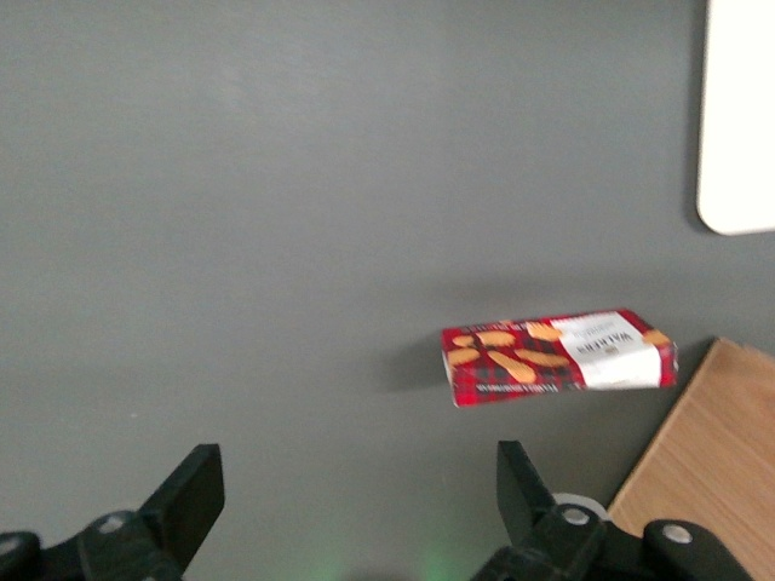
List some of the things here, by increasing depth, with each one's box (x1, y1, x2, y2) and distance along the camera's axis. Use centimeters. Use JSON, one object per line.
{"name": "red snack box", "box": [442, 309, 677, 407], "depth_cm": 45.3}
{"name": "brown wooden board", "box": [609, 339, 775, 580], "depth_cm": 47.2}
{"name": "white rectangular tray", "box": [698, 0, 775, 235], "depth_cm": 47.6}

